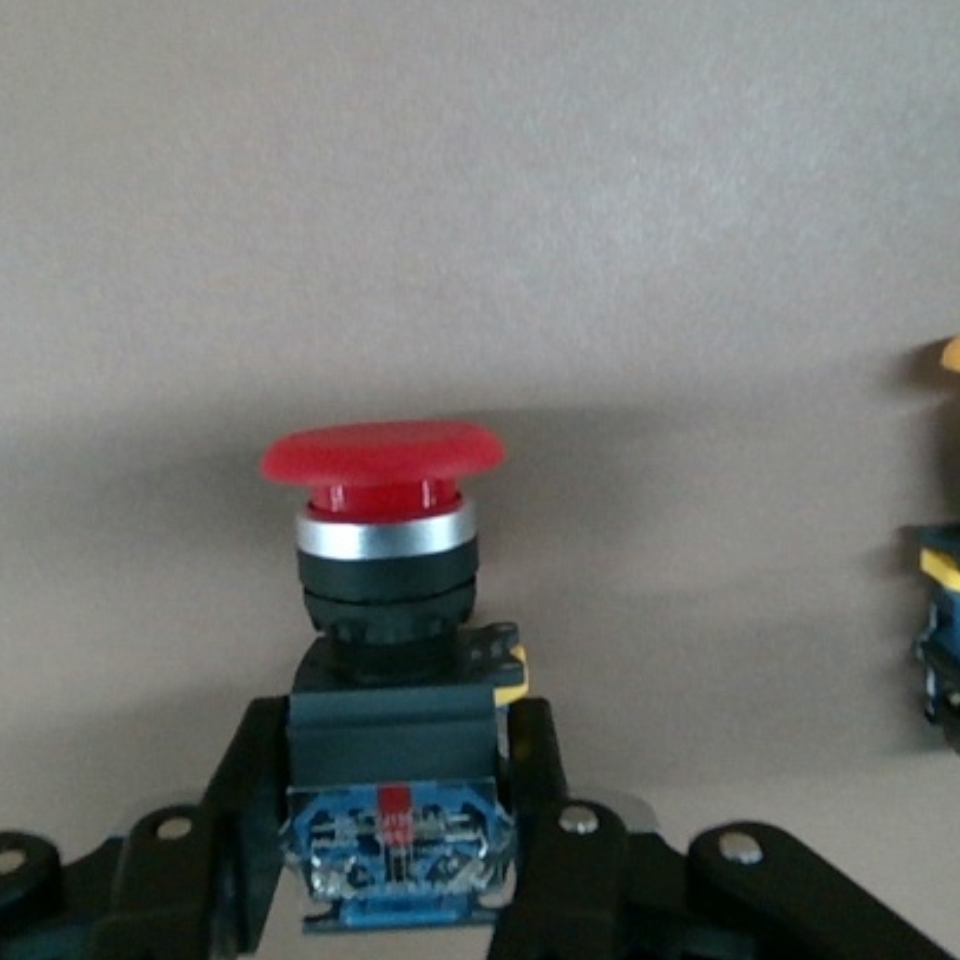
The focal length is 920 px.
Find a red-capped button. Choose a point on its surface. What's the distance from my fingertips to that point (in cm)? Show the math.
Where the fingertips would meet: pixel (397, 746), depth ≈ 16.4 cm
Red-capped button: pixel (371, 470), depth ≈ 13.8 cm
Forward = object depth - fingertip depth = 13.8 - 16.4 = -2.6 cm
Right of the fingertips ≈ -0.2 cm
Down from the fingertips ≈ -5.1 cm
Total distance = √(forward² + right² + down²) = √((-2.6)² + (-0.2)² + (-5.1)²) = 5.7 cm
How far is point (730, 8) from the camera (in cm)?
16.7
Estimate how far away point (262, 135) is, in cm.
17.5
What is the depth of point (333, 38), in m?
0.172
